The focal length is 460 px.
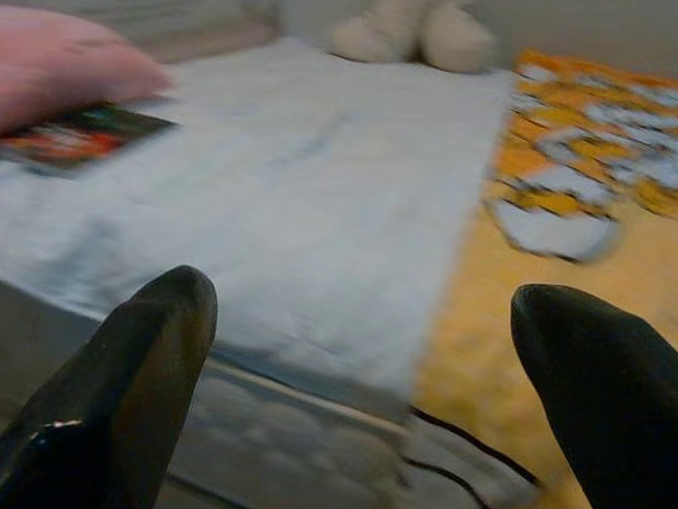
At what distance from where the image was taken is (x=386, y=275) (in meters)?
0.43

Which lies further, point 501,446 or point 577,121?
point 577,121

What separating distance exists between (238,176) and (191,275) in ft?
1.66

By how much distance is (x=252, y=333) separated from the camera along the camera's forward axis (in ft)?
1.33

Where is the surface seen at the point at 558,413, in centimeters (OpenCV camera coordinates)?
(4.1, 3.0, 8.6)

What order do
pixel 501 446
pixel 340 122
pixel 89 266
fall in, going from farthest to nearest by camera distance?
pixel 340 122 > pixel 89 266 > pixel 501 446

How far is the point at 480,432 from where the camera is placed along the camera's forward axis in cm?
35.5

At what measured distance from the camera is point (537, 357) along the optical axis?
93 millimetres

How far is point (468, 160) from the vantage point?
0.66 metres

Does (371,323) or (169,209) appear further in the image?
(169,209)

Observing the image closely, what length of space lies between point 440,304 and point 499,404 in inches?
3.65

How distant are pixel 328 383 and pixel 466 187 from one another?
31.5 centimetres

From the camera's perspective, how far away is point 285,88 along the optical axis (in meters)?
0.96

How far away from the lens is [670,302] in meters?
0.40

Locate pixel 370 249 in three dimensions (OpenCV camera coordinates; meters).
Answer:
(0.031, -0.005, 0.457)

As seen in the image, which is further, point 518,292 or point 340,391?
point 340,391

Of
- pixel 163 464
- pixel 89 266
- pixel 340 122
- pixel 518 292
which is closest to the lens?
pixel 163 464

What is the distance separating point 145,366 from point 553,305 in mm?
73

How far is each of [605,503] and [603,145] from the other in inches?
30.66

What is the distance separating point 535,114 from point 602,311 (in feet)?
2.95

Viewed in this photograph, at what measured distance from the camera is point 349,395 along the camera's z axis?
387 millimetres

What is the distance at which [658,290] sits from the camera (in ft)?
1.34

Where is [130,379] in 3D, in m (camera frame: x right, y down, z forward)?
(-0.028, 0.017, 0.060)
